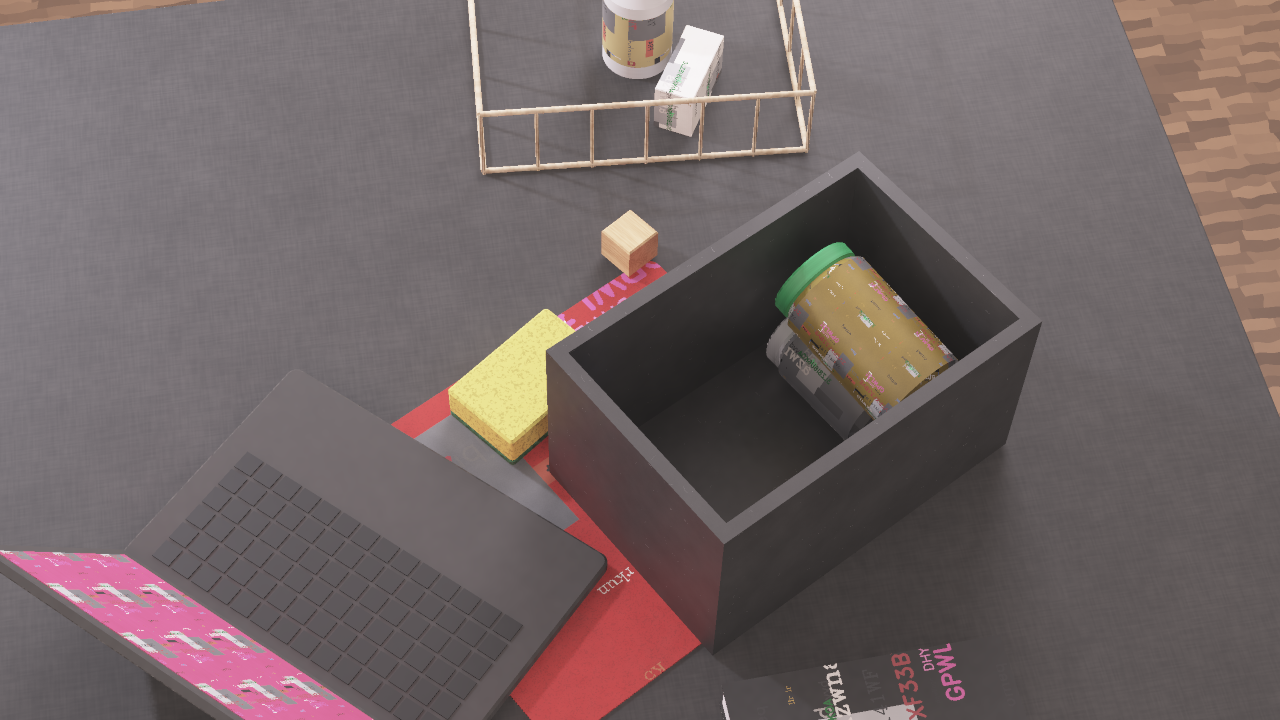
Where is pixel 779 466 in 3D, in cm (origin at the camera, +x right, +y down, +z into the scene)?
(10.9, 8.3, 169.7)

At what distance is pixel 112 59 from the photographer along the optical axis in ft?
6.313

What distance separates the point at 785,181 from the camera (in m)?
1.861

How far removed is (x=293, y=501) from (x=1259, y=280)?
1571 mm

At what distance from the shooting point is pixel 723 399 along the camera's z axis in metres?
1.731

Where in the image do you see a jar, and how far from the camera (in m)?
[861, 329], 1.600 m

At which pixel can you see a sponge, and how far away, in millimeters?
[510,390], 1694 millimeters

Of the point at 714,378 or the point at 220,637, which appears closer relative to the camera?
the point at 220,637

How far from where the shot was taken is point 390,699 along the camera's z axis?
5.153 ft

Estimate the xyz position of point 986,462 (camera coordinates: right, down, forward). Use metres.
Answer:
(0.272, 0.081, 1.708)

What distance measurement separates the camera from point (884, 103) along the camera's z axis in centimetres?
191.2

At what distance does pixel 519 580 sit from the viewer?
162.7 cm

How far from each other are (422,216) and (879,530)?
0.477 meters

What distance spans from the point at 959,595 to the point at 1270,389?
3.944 feet

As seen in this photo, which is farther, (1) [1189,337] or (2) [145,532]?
(1) [1189,337]

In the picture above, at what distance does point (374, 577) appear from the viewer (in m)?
1.625

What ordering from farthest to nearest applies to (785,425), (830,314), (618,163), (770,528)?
(618,163)
(785,425)
(830,314)
(770,528)

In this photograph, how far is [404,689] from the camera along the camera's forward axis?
62.01 inches

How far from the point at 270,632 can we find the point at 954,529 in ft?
1.720
